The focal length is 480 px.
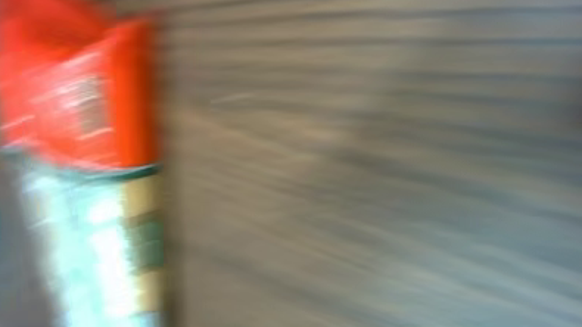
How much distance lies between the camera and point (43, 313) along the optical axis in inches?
15.33

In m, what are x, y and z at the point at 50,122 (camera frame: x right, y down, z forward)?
(-0.101, -0.017, 0.204)

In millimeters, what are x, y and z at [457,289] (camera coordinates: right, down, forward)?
(57, 43, 159)

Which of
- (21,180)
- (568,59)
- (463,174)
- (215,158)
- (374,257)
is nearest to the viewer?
(568,59)

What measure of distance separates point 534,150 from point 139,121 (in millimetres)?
143

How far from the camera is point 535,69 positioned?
12.4 centimetres

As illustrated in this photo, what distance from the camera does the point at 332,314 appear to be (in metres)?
0.197

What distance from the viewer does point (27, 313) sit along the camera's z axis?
41.2 cm

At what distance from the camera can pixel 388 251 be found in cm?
17.0

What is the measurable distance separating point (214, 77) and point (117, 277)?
0.369 ft

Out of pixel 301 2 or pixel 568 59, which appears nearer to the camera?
pixel 568 59

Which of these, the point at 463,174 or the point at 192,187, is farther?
the point at 192,187

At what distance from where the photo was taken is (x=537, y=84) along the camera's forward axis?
12.5cm

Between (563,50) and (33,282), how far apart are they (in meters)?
0.396

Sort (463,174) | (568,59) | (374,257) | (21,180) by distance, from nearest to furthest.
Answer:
(568,59)
(463,174)
(374,257)
(21,180)

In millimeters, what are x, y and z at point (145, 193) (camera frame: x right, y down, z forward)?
(-63, 13, 209)

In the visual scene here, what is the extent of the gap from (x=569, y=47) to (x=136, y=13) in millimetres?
162

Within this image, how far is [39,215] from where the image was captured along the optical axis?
0.256 m

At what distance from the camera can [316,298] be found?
200mm

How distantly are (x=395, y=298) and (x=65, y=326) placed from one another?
302 millimetres

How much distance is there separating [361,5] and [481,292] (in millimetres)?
99

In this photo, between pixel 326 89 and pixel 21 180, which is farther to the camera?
pixel 21 180

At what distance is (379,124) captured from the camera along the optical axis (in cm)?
15.6
